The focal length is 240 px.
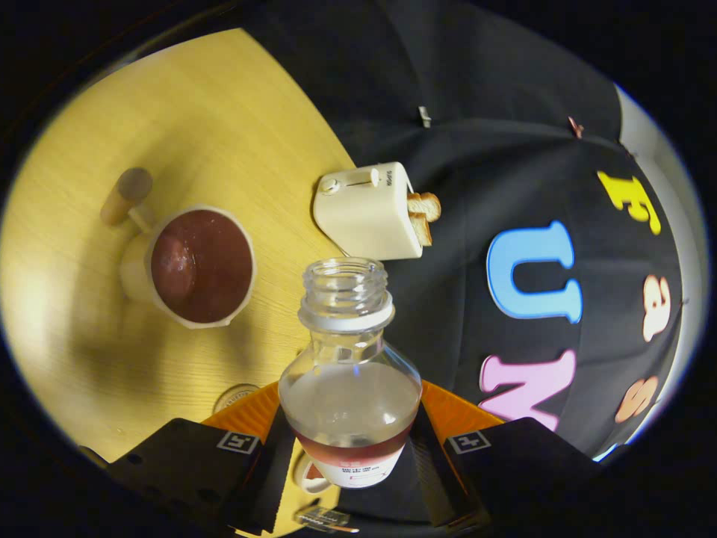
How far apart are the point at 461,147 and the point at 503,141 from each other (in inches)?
8.04

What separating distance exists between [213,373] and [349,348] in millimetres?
205

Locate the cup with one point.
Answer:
(201, 267)

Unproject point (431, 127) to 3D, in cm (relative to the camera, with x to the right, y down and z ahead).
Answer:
(32.5, -73.0, 88.8)

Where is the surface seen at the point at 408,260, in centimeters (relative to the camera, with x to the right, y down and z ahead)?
(14.8, -3.0, 72.1)

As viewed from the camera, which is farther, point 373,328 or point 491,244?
point 491,244

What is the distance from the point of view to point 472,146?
0.804m

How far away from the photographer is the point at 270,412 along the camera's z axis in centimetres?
9.1

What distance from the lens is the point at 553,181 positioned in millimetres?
621

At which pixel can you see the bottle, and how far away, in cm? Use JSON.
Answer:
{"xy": [350, 388], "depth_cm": 8.4}

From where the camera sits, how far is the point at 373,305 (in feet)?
0.275

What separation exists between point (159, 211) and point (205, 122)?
0.168 m

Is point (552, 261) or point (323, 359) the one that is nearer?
point (323, 359)

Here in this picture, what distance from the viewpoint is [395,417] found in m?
0.080

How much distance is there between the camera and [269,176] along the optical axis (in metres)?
0.340

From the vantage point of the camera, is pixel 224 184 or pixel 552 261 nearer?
pixel 224 184

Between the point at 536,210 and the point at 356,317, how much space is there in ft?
2.706

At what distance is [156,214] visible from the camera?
0.169 meters

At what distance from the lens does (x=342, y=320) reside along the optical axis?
0.080 m
